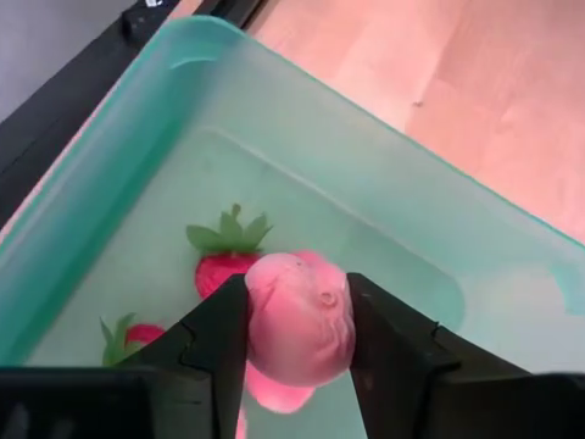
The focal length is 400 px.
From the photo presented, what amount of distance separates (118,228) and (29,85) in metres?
1.073

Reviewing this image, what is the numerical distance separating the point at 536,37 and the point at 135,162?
0.826 feet

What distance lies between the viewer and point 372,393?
0.278 feet

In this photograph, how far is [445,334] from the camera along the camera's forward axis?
7.2 cm

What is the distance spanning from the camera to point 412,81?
226 millimetres

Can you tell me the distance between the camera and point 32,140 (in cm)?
49.5

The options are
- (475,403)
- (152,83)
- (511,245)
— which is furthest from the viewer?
(511,245)

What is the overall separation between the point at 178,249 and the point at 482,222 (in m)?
0.157

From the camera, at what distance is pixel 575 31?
0.264 m

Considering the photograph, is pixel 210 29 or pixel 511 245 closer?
pixel 210 29

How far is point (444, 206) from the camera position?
204 millimetres

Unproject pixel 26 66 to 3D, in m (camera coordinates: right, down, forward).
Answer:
(-0.702, -0.404, 0.982)

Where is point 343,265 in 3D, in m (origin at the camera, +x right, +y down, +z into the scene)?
(0.024, 0.022, 0.193)

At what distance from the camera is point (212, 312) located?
0.078 meters

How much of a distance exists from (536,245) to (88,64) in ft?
1.883

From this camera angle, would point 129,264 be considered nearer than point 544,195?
Yes

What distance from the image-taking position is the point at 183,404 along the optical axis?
0.141ft

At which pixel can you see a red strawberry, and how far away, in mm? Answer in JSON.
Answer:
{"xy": [224, 259], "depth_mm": 165}
